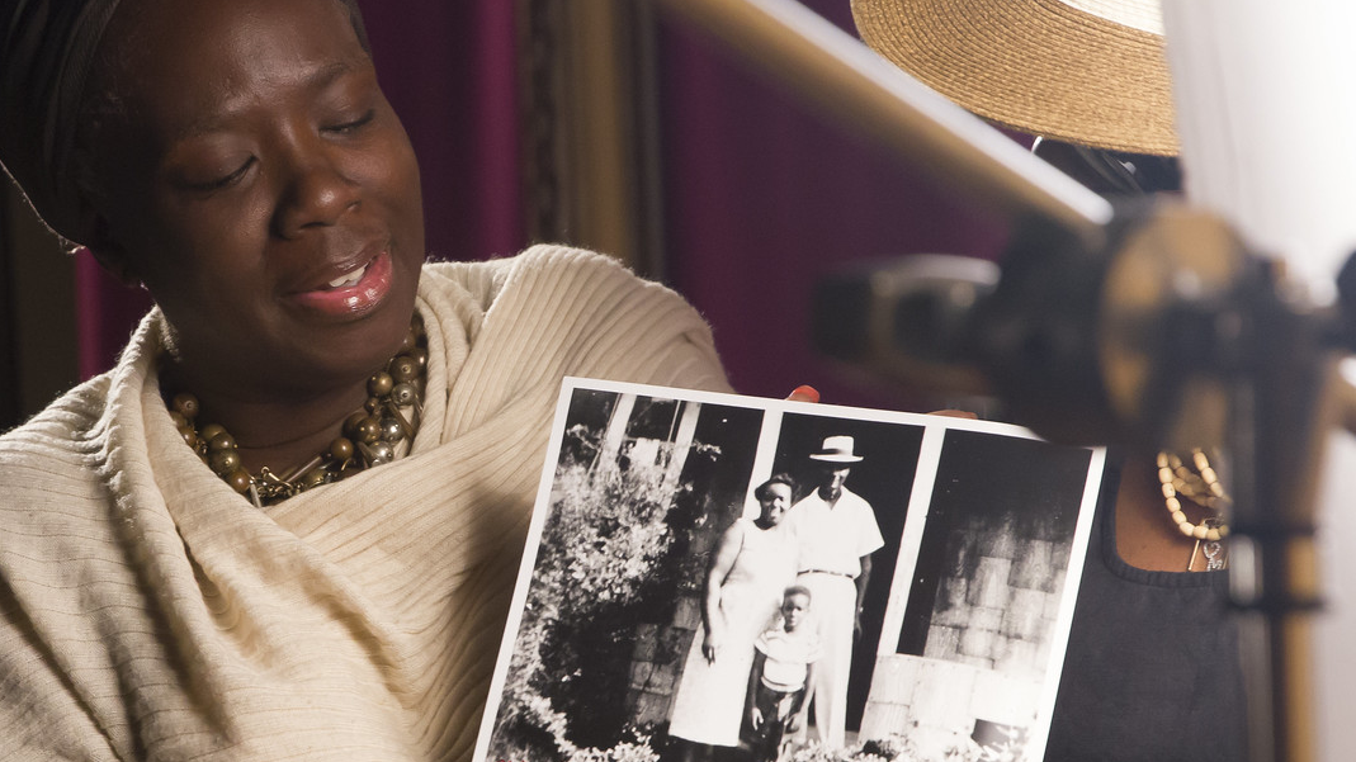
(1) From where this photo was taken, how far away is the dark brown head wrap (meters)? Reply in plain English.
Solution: Estimated at 1.33 meters.
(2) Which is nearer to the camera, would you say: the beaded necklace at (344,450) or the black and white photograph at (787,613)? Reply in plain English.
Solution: The black and white photograph, by the look of it.
